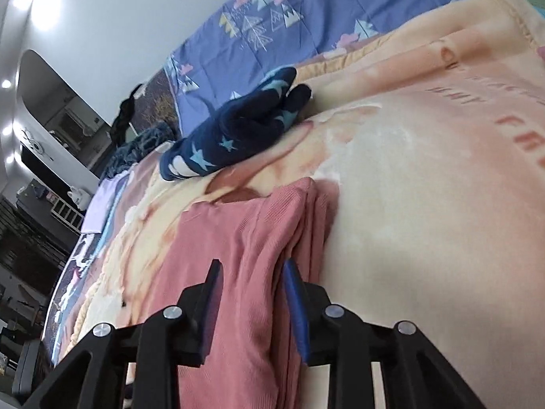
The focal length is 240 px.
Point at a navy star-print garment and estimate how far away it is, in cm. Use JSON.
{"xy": [248, 124], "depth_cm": 32.8}
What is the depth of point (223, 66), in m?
0.963
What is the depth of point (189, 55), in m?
1.017
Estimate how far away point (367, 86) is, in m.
0.348
